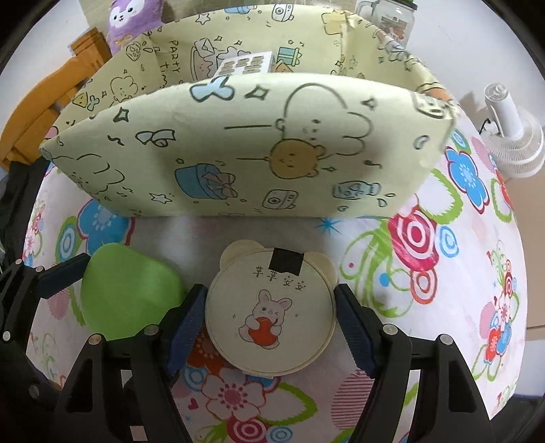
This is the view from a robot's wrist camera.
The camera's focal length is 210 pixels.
What's the z-distance of the point at (x=309, y=308) from the camera? Answer in centimeters.
Answer: 10.8
Tell me the distance between the camera and the point at (x=254, y=408). Answer in centimeters.
Answer: 9.9
Which is farther away in this picture, the point at (x=165, y=222) or the point at (x=123, y=292)?
Answer: point at (x=165, y=222)
The point at (x=122, y=259) is how far from the camera? Answer in centimeters.
Answer: 11.4
What's the spatial distance between the point at (x=309, y=308) and the point at (x=352, y=218)? Answer in centimeters.
Answer: 6.8
At what distance from the camera does the point at (x=162, y=163) appear? Answer in centimeters.
Answer: 7.3
Under 24 centimeters from the camera, the point at (x=352, y=218)? (Y/N)
Answer: Y.
How far are the point at (x=122, y=259) and the point at (x=165, y=222) from each other? Answer in centimeters.
Answer: 4.2
